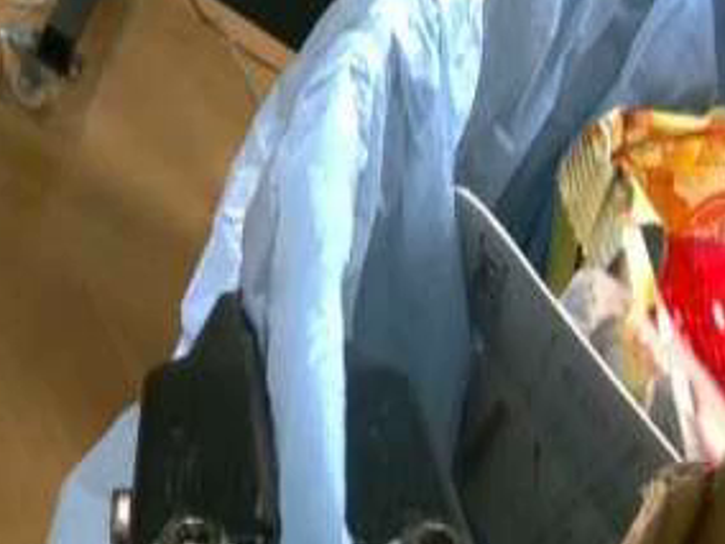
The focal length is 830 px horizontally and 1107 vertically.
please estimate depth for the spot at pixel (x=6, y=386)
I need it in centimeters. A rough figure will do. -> The spot at pixel (x=6, y=386) sits about 99cm away.
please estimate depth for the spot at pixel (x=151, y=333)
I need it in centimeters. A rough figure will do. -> The spot at pixel (x=151, y=333) sits about 118cm away.
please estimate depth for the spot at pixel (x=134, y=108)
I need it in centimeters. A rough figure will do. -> The spot at pixel (x=134, y=108) sits about 146cm away.
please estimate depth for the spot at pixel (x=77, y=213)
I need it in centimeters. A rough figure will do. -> The spot at pixel (x=77, y=213) sits about 124cm away.
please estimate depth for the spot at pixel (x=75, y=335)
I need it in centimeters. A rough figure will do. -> The spot at pixel (x=75, y=335) sits about 110cm away.
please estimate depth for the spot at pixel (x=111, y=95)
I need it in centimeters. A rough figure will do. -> The spot at pixel (x=111, y=95) sits about 145cm away.
